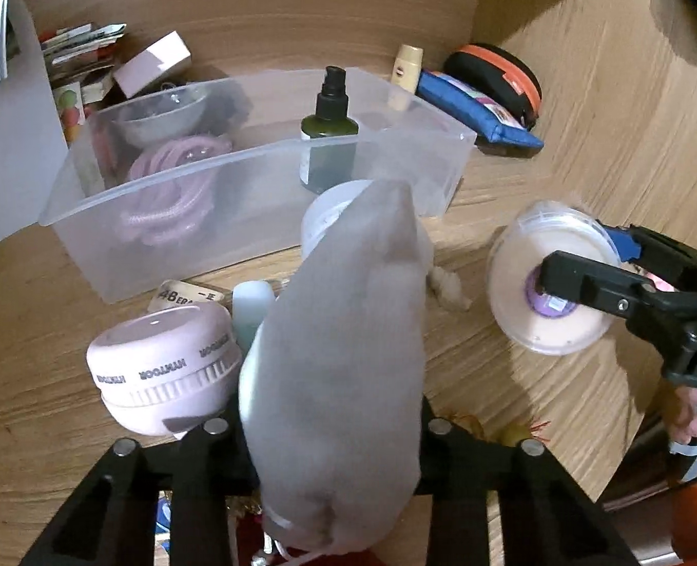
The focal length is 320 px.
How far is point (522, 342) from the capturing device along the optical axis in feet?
0.43

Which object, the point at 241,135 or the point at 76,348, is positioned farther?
the point at 241,135

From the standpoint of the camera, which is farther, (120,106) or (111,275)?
(120,106)

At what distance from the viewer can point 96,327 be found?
0.437 feet

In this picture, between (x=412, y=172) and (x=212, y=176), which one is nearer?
(x=212, y=176)

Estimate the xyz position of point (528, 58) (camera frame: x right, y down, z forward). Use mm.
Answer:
(256, -310, 301)

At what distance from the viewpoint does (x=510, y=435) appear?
12.0cm

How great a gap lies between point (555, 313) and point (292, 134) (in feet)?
0.90

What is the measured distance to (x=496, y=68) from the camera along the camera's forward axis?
302mm

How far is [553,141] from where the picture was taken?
0.33m

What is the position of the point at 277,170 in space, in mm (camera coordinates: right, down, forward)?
(-33, -53, 139)

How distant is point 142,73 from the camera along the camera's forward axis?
186 mm

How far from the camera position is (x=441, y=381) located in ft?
0.49

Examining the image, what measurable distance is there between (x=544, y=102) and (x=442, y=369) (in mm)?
401

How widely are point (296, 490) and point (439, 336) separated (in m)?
0.12

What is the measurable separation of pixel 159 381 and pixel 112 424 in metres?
0.07

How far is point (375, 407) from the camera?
68mm

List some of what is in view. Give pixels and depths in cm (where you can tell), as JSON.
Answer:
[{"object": "clear plastic bin", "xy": [227, 232]}, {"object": "soft grey cloth pouch", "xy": [345, 345], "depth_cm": 7.3}, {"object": "pink coiled cord", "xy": [171, 191]}, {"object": "clear bowl", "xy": [160, 119]}, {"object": "tub", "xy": [535, 324], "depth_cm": 12.4}, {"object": "green pump bottle", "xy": [327, 129]}]
